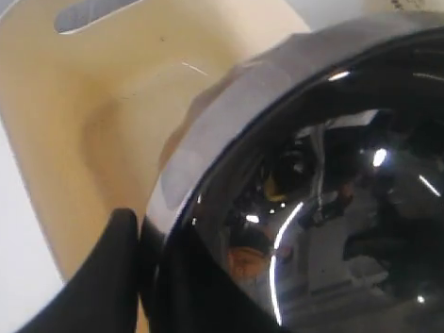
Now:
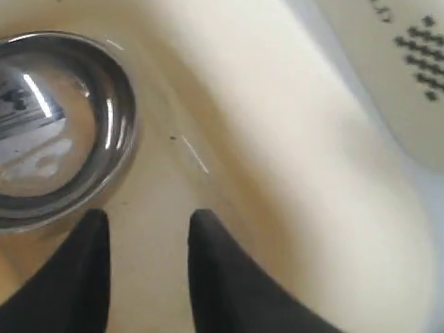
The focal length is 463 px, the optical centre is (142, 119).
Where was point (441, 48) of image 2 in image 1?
out of view
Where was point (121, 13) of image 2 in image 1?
[206, 48]
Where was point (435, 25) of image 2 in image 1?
out of view
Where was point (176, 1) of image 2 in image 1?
[242, 34]
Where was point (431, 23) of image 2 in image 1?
out of view
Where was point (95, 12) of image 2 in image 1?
[187, 48]
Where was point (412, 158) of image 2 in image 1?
out of view
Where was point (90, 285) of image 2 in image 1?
on the gripper
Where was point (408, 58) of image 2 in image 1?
out of view
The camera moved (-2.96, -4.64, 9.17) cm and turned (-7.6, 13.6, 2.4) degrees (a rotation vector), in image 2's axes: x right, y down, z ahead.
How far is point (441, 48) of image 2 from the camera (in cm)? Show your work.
In image 1: out of view, so can't triangulate
Depth by eye: about 25.8 cm
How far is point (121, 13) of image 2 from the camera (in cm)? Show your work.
In image 1: (206, 48)
Lens distortion: small
Corrected for the turn = (206, 48) rotated by (7.6, -13.6, -2.4) degrees = (91, -17)
Parallax in x = 91 - 121 = -30 px
Pixels from centre = 91 - 142 = -51 px
Depth = (focal length * move right - pixels from centre * move ahead) / parallax = (463 * (-2.96) - (-51) * 9.17) / (-30) = (-1370.48 - (-467.67)) / (-30) = -902.81 / (-30) = 30.1 cm
